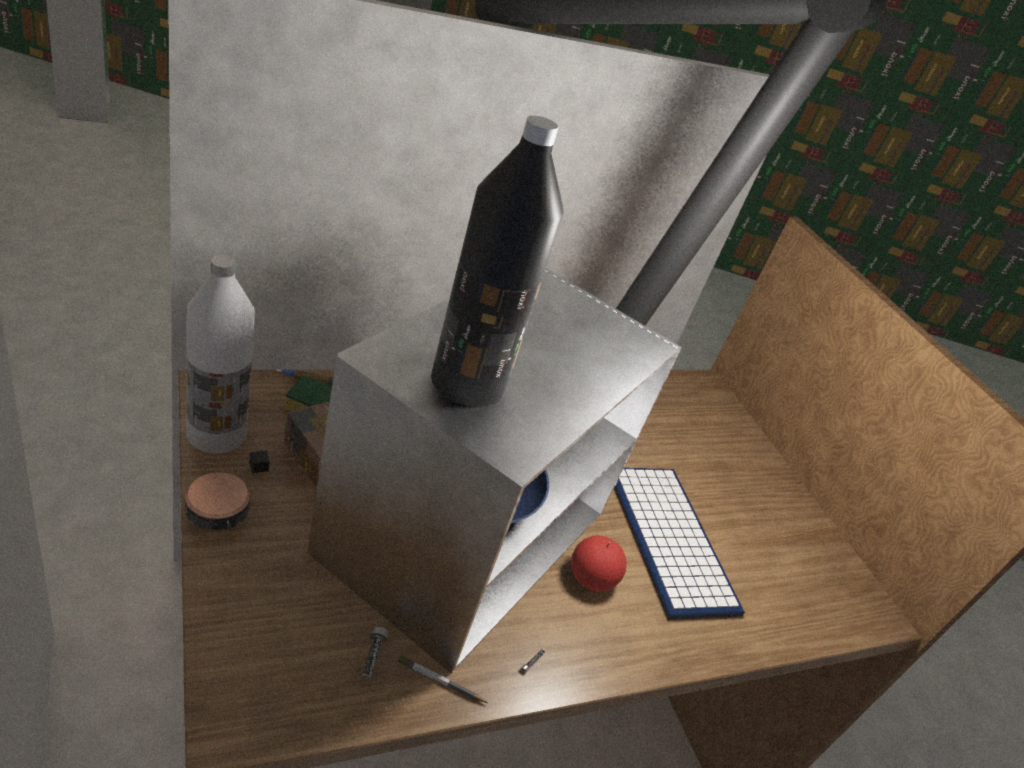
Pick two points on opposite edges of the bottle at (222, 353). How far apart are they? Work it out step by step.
True size: about 8.4 cm
Edges: (187, 353), (251, 354)
Apparent size = sqrt((251 - 187)^2 + (354 - 353)^2) = 64 px
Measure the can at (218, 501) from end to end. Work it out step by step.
True size: about 8.2 cm
Edges: (185, 501), (249, 501)
Apparent size = 249 - 185 = 64 px
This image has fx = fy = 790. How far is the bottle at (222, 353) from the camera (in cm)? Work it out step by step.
Distance = focal length * true size / apparent size = 790 * 8.4 / 64 = 103.7 cm
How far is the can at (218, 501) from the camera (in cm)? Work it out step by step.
Distance = focal length * true size / apparent size = 790 * 8.2 / 64 = 101.2 cm
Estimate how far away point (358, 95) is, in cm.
127.4
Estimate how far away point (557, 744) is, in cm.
174.8
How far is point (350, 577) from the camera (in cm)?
104.9
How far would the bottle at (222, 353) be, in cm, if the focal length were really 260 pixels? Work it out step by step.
Distance = focal length * true size / apparent size = 260 * 8.4 / 64 = 34.1 cm
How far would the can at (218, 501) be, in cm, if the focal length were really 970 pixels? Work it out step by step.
Distance = focal length * true size / apparent size = 970 * 8.2 / 64 = 124.3 cm
